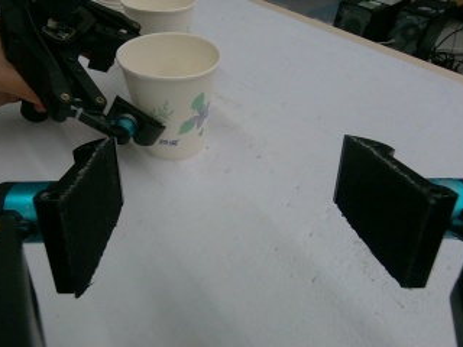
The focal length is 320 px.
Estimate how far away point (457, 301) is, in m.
0.069
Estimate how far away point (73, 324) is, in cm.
17.2
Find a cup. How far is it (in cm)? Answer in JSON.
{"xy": [168, 61], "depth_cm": 25.2}
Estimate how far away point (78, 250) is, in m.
0.078
